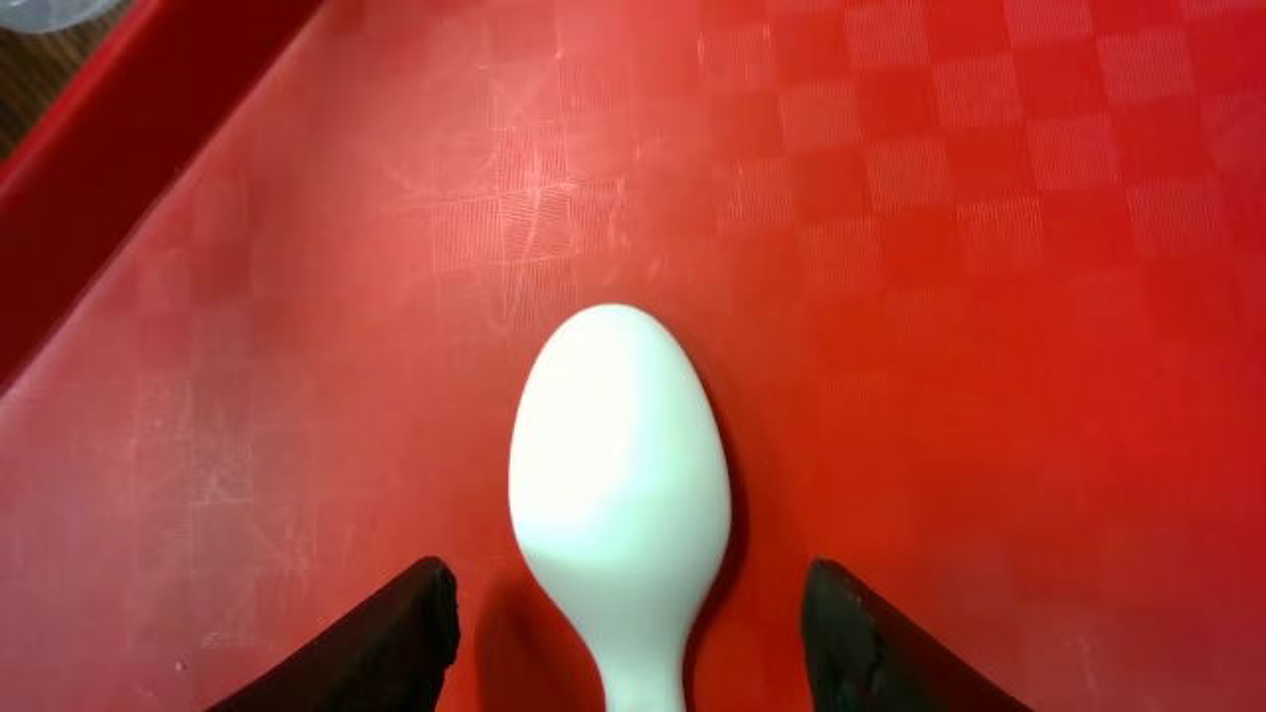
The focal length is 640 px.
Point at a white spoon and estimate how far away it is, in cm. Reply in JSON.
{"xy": [618, 457], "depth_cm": 9.4}
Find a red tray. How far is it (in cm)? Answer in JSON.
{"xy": [916, 194], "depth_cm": 10.6}
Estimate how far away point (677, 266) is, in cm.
11.0
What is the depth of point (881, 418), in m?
0.102
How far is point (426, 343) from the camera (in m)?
0.115
